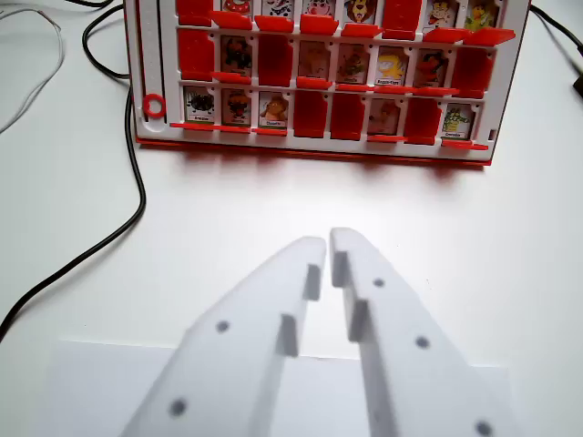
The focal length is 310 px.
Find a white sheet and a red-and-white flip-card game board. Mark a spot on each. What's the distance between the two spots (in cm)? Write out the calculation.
White sheet: pixel (91, 382), depth ≈ 19.5 cm
Red-and-white flip-card game board: pixel (314, 145), depth ≈ 27.5 cm
Difference across the image ≈ 21.8 cm
Depth difference = 27.5 − 19.5 = 8.0 cm
Distance = √(difference across the image² + depth difference²) = √(21.8² + 8.0²) = 23.2 cm
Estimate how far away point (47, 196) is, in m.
0.257
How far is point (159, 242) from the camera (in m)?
0.242
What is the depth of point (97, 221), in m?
0.248
